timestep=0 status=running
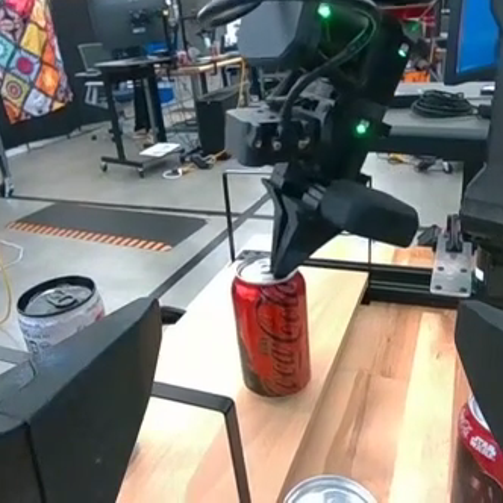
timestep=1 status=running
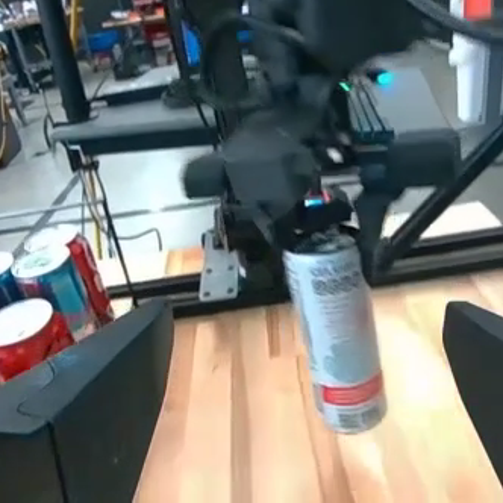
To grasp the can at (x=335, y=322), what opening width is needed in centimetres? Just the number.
5.2
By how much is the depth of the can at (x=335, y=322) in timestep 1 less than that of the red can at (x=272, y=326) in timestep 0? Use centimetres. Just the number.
7.8
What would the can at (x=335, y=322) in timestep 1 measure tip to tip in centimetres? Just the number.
15.8
